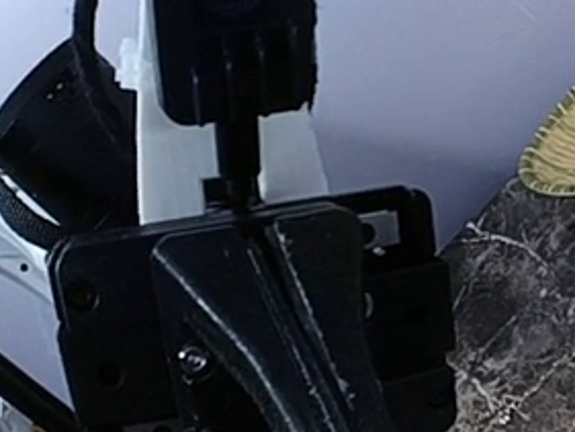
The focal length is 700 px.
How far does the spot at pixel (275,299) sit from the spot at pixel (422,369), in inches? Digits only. 2.7
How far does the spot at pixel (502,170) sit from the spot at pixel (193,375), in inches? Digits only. 24.7
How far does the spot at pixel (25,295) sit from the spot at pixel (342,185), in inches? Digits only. 14.3
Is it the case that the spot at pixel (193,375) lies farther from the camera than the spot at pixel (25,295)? No.
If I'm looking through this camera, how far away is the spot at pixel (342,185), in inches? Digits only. 28.3
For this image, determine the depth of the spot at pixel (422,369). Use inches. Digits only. 7.2
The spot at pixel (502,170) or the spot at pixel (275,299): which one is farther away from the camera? spot at pixel (502,170)
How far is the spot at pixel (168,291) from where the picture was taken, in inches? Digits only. 5.8
